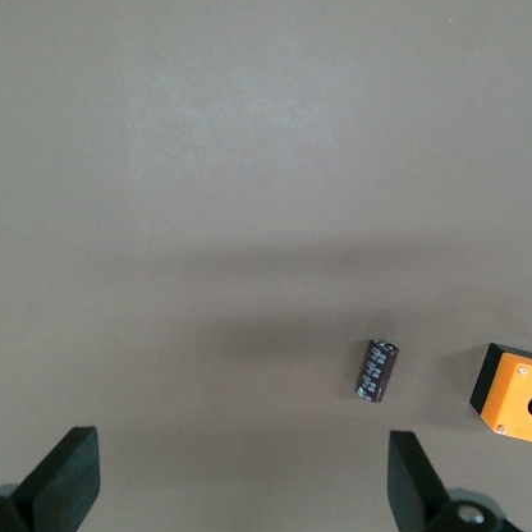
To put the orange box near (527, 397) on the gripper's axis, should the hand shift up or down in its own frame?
Go down.
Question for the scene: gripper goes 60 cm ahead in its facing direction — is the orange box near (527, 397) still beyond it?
no
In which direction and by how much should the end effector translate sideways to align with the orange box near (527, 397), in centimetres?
26.3 cm right, roughly.
